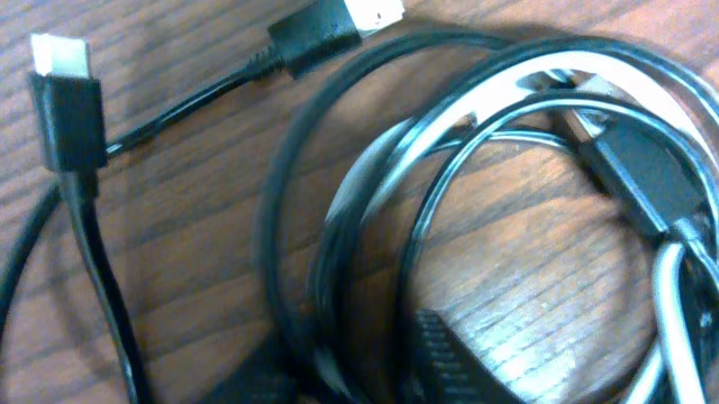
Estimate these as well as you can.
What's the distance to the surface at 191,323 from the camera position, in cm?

Roughly 9.8 centimetres

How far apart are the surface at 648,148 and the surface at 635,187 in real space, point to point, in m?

Roughly 0.011 metres

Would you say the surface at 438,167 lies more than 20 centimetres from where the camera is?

No

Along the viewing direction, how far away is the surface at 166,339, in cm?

Roughly 9.7 centimetres

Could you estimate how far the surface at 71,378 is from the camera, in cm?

Roughly 9.6 centimetres

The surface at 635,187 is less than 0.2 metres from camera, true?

Yes

